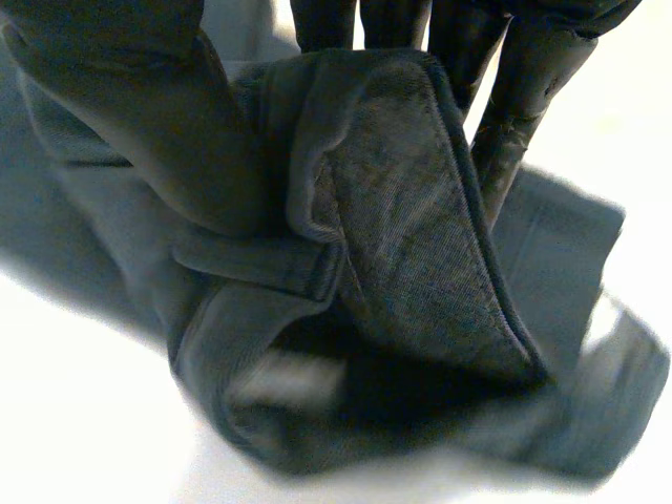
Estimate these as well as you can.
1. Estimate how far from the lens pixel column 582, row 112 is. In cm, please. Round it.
Around 64cm.
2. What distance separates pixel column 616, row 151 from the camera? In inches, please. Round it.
25in from the camera.
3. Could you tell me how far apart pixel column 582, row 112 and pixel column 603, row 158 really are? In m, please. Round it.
About 0.08m apart.
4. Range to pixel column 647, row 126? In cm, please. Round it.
60cm or so.
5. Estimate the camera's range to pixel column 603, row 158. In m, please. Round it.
About 0.65m.
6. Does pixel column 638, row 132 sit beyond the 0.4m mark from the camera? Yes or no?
yes
